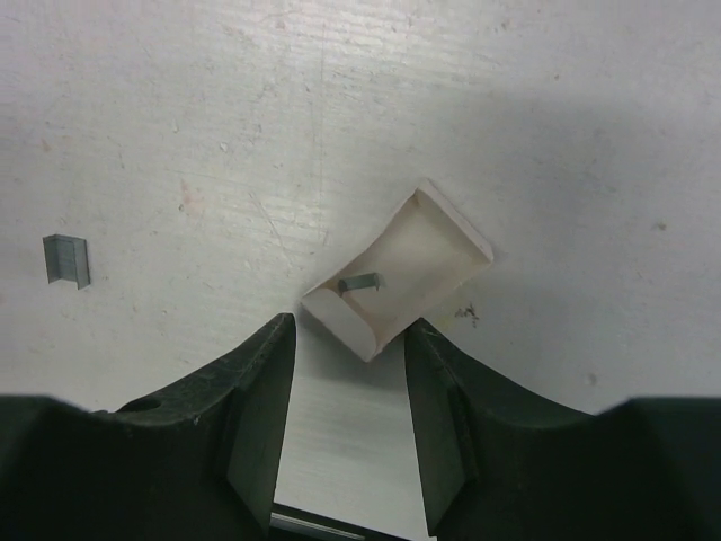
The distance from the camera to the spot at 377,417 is 6 in.
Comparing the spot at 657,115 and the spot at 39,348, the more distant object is the spot at 39,348.
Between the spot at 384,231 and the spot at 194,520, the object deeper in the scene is the spot at 384,231.
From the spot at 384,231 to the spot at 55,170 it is 5 in.
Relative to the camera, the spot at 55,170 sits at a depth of 6 in.
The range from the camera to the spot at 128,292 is 7 in.
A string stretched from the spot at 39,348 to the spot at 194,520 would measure 6 in.
